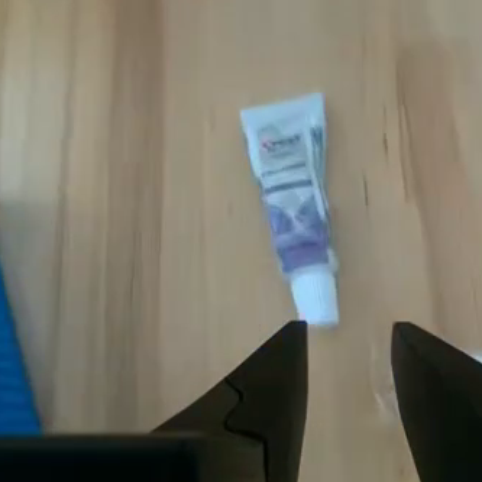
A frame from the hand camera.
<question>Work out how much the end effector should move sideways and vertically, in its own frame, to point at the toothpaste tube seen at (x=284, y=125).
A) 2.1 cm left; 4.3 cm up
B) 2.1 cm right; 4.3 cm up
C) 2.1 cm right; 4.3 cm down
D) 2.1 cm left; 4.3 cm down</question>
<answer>A) 2.1 cm left; 4.3 cm up</answer>
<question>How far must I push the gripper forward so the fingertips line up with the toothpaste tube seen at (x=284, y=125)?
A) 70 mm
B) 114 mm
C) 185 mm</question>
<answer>B) 114 mm</answer>
